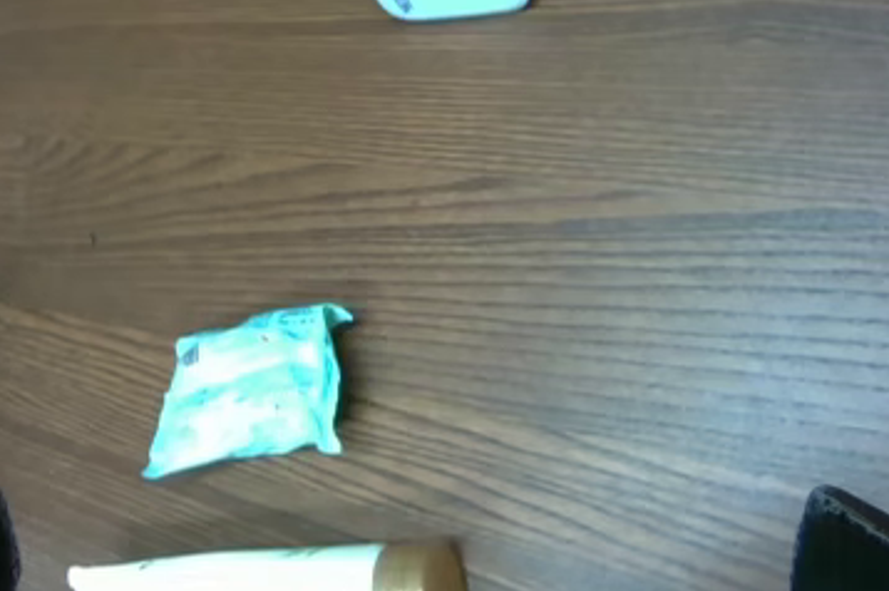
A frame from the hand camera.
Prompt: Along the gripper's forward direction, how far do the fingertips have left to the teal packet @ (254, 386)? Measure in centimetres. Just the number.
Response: 27.3

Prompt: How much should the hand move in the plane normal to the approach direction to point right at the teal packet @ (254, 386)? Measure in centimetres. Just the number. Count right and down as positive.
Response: [-7.7, 17.2]

